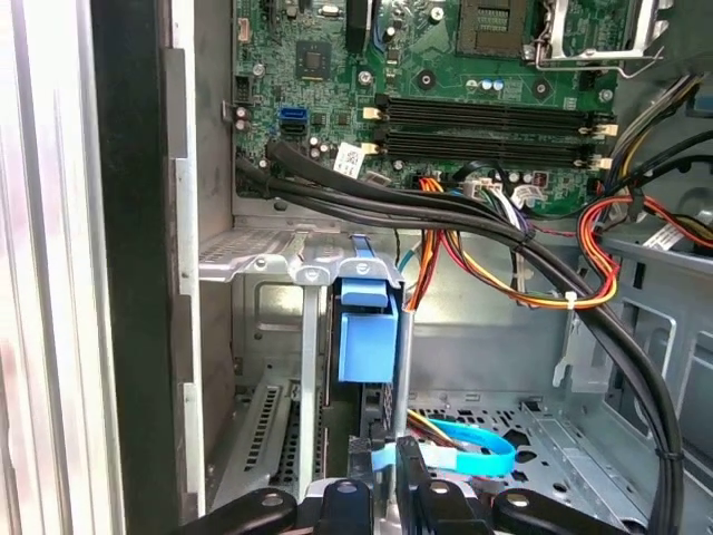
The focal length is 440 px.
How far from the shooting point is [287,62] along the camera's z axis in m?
0.271

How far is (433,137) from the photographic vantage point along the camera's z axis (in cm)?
27.9

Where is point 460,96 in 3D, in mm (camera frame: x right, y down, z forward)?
(66, -112, 280)

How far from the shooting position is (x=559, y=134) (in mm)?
285

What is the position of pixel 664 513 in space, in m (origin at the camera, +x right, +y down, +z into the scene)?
(0.145, 0.113, 0.205)

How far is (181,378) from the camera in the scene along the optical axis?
0.152 m

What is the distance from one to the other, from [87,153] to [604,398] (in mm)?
313

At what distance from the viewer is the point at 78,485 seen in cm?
15.1

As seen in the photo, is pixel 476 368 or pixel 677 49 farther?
pixel 476 368

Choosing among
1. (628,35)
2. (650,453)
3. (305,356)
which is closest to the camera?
(305,356)

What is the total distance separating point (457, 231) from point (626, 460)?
0.571 feet

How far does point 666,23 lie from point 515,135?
9.7cm

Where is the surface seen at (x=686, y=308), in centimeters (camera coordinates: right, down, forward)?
(16.8, 1.8, 22.1)

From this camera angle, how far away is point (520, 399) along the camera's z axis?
0.345 m

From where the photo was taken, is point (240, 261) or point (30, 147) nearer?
point (30, 147)

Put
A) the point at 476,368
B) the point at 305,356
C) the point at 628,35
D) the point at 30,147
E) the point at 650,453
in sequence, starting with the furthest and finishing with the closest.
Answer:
1. the point at 476,368
2. the point at 628,35
3. the point at 650,453
4. the point at 305,356
5. the point at 30,147

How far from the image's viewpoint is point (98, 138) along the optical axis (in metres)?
0.129

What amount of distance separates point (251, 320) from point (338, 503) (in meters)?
0.233

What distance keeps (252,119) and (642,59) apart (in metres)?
0.235

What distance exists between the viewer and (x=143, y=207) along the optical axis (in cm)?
13.4

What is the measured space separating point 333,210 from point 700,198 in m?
0.273

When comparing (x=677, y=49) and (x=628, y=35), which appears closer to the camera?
(x=677, y=49)

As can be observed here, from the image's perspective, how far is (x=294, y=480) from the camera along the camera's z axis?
221 millimetres
